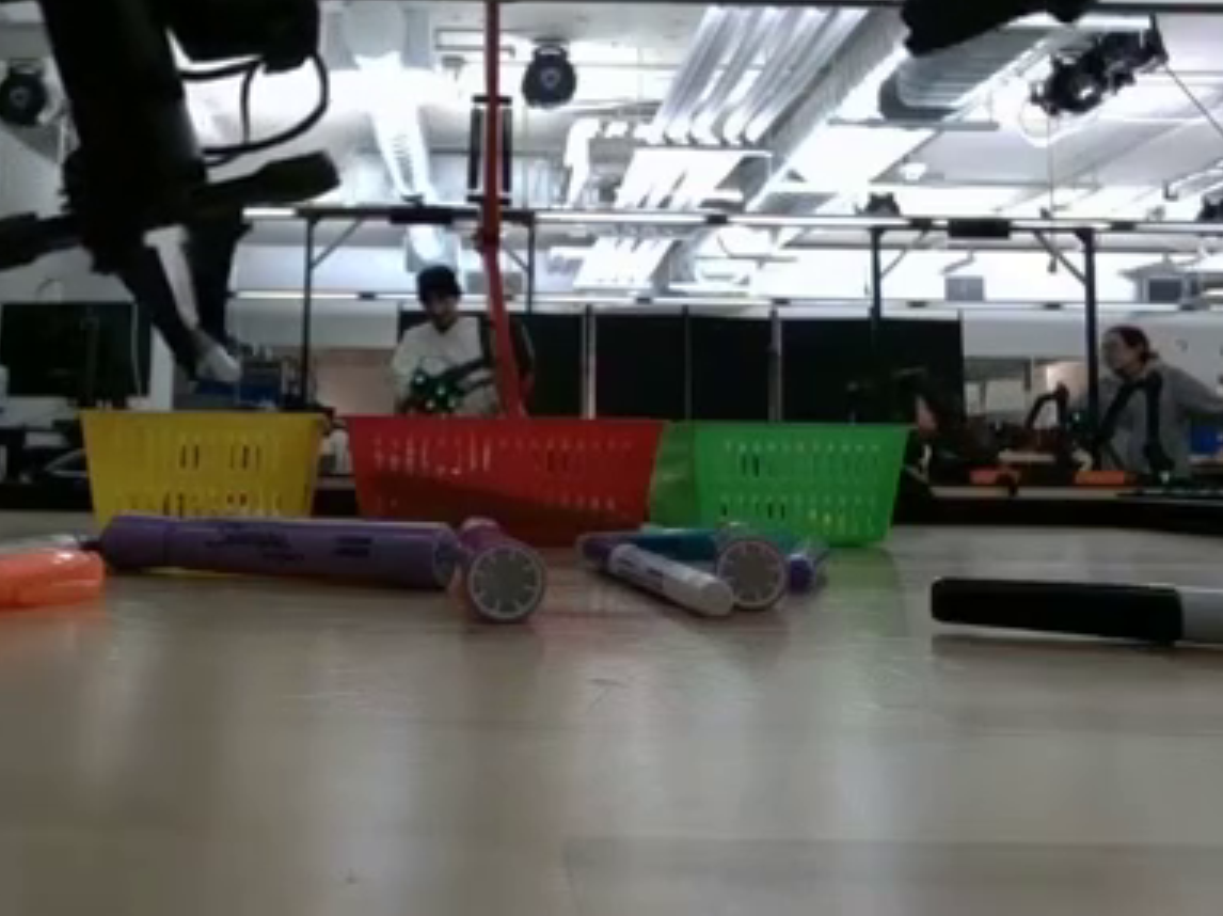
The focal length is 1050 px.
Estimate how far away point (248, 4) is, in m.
0.531
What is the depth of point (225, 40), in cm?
53.5
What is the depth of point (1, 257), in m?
0.478
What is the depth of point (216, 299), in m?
0.530
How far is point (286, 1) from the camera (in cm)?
54.1
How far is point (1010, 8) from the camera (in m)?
0.493
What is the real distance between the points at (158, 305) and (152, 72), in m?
0.113
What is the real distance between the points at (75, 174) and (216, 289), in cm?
10.7
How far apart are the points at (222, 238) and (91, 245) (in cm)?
6.3
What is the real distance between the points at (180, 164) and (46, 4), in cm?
9.8
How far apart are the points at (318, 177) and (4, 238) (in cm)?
15.1
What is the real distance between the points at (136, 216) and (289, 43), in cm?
13.0
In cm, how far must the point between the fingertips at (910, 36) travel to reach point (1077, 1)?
10.0
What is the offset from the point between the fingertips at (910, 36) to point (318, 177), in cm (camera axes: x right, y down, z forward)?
-28.6, 5.8, 4.4
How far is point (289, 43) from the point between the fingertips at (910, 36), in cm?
31.3
